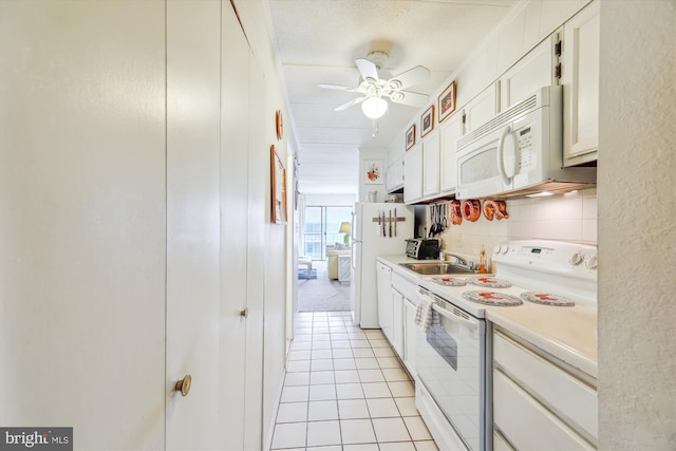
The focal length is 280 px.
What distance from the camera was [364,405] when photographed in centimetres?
201

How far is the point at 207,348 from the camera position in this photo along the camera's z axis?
29.1 inches

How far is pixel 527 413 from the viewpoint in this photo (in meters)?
1.01

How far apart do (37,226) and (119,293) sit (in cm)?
15

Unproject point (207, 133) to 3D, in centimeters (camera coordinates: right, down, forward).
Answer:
(-34, -24, 73)

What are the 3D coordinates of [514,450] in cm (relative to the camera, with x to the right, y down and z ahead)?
(67, 85, 107)

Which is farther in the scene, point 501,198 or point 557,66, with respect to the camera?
point 501,198

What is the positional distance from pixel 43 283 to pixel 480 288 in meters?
1.77

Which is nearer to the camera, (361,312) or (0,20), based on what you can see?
(0,20)

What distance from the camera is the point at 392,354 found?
9.22ft

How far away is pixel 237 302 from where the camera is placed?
1.00 metres

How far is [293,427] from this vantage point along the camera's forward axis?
1784 mm

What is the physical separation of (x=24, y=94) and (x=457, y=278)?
6.67 ft

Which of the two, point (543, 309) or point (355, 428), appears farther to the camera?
point (355, 428)

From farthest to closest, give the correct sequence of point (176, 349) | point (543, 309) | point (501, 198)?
1. point (501, 198)
2. point (543, 309)
3. point (176, 349)

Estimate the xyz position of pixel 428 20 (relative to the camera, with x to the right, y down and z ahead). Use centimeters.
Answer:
(50, -114, 158)

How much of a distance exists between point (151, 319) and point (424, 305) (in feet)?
5.17

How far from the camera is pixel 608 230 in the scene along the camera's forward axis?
500 millimetres

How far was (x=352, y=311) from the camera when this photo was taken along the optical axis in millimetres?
3816

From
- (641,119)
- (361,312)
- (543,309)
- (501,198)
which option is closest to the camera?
(641,119)

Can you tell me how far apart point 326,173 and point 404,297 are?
3.96 m

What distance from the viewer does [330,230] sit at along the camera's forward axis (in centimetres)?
970

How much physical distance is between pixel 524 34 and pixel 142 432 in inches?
82.3
